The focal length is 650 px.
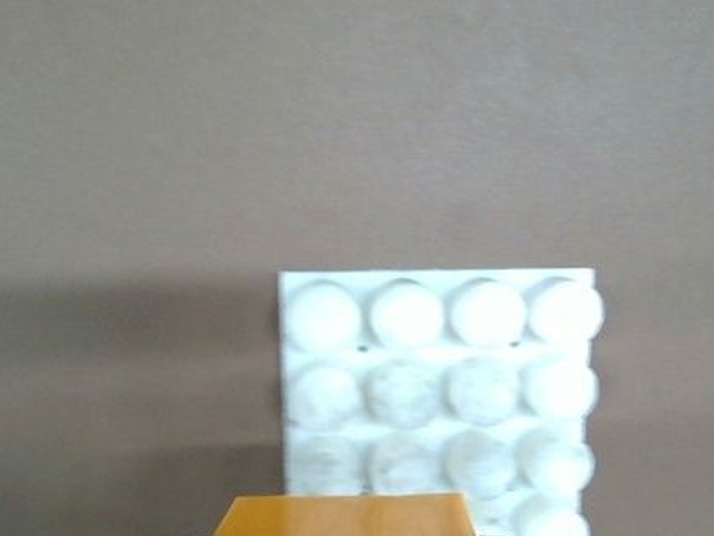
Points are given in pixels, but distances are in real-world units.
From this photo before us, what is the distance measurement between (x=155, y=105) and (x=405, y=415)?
15.0 centimetres

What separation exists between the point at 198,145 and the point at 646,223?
185 millimetres

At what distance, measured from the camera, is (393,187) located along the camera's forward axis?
259 millimetres

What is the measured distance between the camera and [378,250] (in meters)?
0.261

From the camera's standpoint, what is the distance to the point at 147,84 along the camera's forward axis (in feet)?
0.808

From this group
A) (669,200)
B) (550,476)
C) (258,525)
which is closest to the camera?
(258,525)

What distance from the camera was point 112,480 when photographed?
10.25 inches

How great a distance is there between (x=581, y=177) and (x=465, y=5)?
8.2 cm

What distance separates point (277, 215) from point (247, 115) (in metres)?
0.039

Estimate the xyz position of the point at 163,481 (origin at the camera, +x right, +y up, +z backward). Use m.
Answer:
(-0.079, -0.088, -0.262)

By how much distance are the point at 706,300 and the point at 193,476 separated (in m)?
0.233

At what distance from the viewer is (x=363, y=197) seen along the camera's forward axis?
258mm

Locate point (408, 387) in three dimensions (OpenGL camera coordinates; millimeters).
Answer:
(20, -47, -249)

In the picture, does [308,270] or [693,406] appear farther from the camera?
[693,406]

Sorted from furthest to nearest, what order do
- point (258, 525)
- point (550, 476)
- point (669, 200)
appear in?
point (669, 200) → point (550, 476) → point (258, 525)

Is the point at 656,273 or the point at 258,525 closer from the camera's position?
the point at 258,525

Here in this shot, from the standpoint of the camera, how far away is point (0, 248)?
0.812ft

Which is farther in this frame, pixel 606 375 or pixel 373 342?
pixel 606 375

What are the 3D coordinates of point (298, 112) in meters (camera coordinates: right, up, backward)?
(-0.022, 0.059, -0.252)

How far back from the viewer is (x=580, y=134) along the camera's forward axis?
0.263 m

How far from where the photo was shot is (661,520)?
286 mm

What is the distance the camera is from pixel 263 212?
0.255 meters

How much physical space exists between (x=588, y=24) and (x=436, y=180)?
0.282 feet
